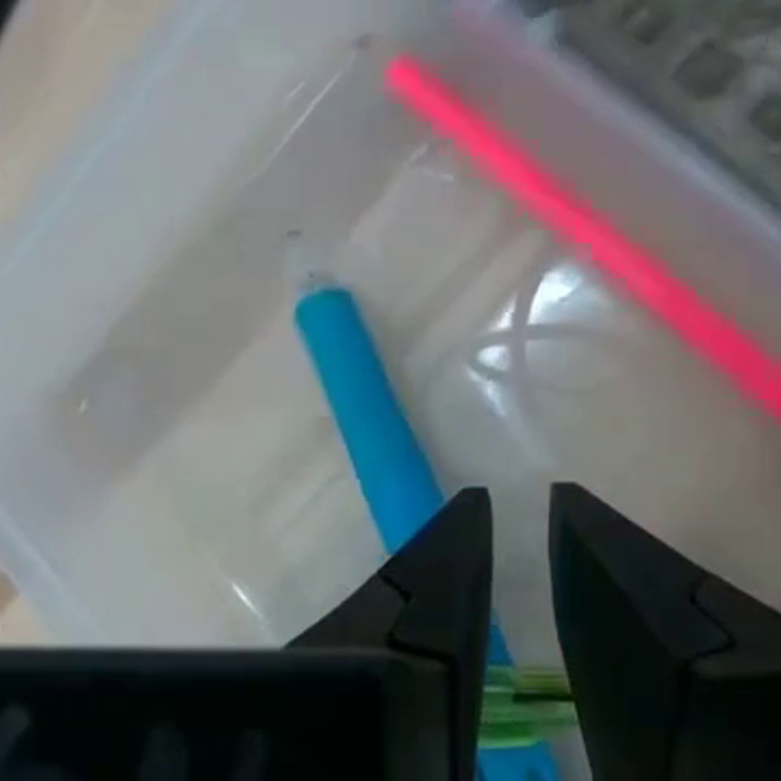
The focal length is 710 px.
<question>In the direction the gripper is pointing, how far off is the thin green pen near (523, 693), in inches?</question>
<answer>0.3 inches</answer>
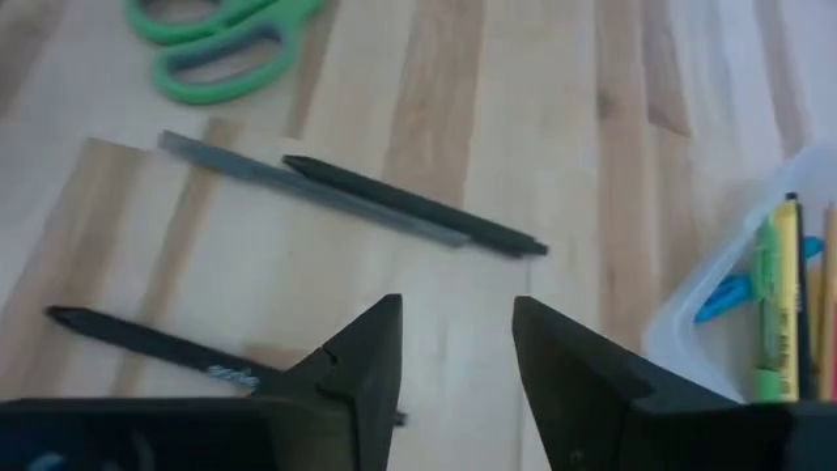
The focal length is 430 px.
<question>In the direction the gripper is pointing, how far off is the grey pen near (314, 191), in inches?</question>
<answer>4.0 inches</answer>
